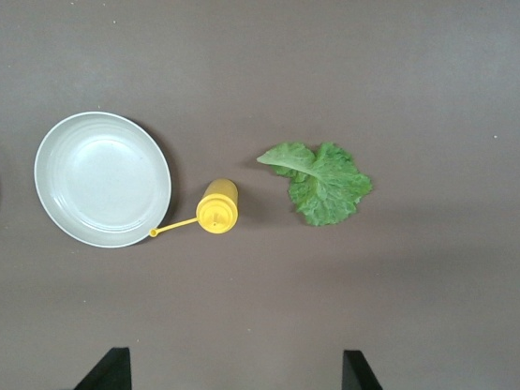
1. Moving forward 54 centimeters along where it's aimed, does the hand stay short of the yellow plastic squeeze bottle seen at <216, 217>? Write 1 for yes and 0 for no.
0
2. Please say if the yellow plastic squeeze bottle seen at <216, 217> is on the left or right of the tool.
Left
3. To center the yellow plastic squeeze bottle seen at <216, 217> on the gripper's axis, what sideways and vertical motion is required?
4.0 centimeters left / 4.0 centimeters up
